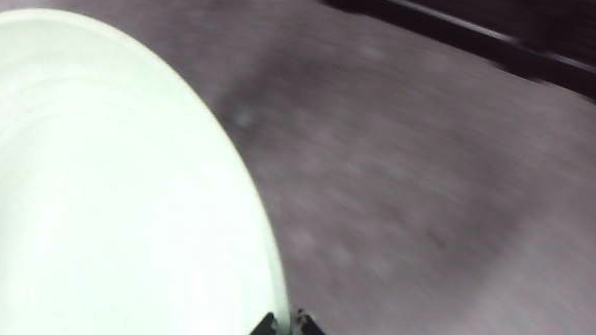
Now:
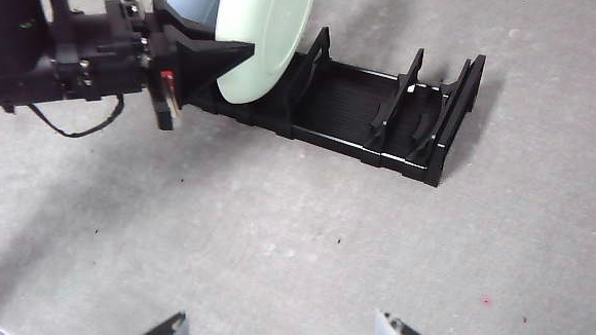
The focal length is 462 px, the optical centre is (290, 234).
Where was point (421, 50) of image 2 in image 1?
out of view
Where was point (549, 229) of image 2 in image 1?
out of view
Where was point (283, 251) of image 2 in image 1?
[334, 252]
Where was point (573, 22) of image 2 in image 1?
out of view
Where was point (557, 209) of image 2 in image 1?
out of view
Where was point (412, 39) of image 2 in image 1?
out of view
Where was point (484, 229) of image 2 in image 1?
out of view
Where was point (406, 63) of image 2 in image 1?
out of view
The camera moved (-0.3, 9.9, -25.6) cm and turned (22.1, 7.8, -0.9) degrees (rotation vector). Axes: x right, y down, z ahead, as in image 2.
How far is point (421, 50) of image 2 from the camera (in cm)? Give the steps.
Match in image 1: out of view, so can't triangulate
Depth by eye ≈ 50.0 cm
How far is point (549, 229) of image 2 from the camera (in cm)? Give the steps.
Match in image 1: out of view, so can't triangulate
Depth by eye ≈ 47.0 cm
